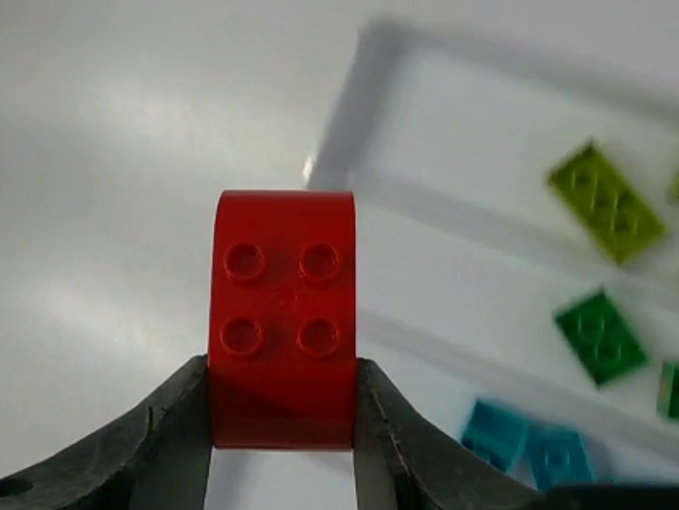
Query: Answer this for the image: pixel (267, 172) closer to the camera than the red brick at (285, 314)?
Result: No
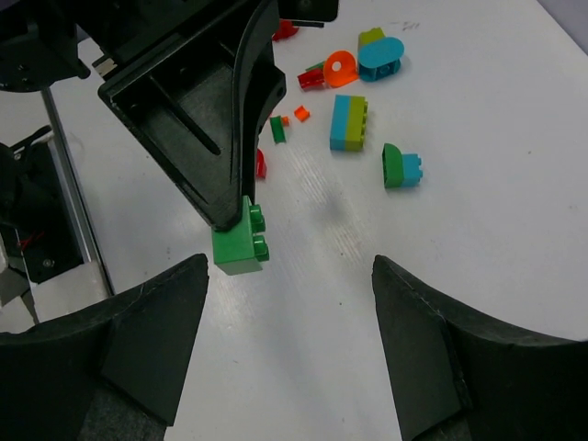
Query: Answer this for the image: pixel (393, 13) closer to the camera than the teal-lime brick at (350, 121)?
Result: No
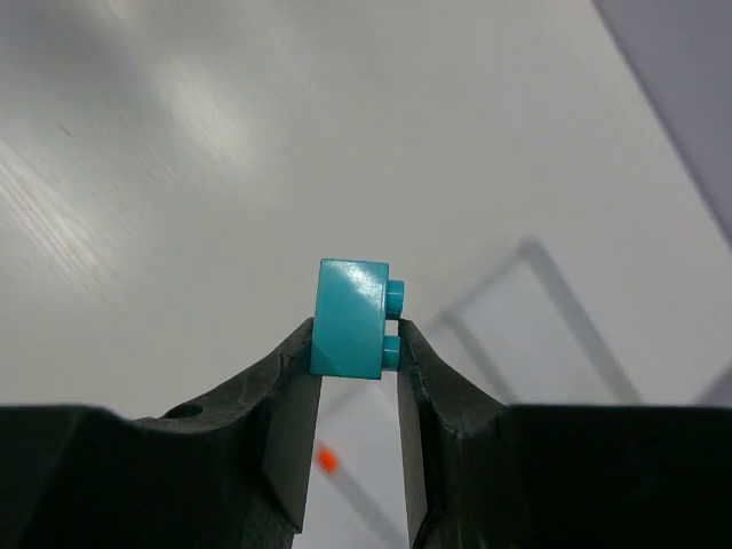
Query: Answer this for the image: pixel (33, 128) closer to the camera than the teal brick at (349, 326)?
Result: No
